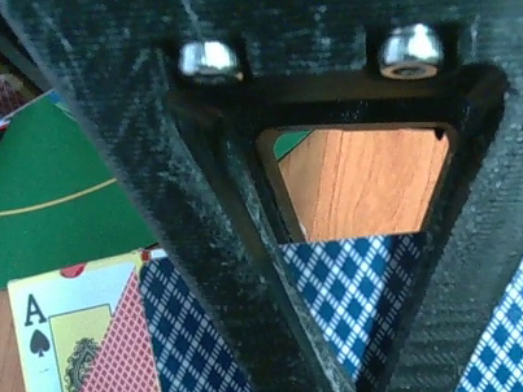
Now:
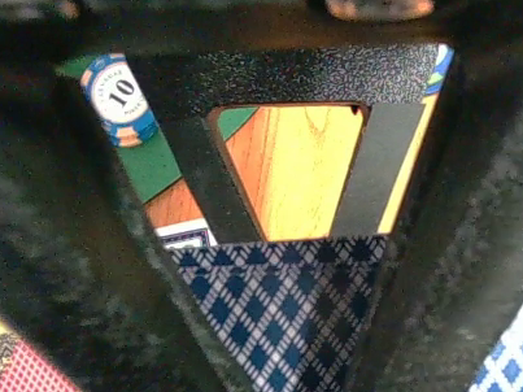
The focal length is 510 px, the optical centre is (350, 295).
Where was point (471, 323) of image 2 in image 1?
moved
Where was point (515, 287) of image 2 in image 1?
moved
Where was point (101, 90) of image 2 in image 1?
hidden
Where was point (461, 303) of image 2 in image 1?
moved
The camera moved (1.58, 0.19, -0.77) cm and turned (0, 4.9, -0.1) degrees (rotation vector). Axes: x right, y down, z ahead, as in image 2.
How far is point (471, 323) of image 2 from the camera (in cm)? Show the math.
Same point in image 1: it moved, so can't triangulate
Estimated depth ~ 4.5 cm
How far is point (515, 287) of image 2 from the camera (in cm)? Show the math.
Same point in image 1: it moved, so can't triangulate
Estimated depth ~ 4.4 cm
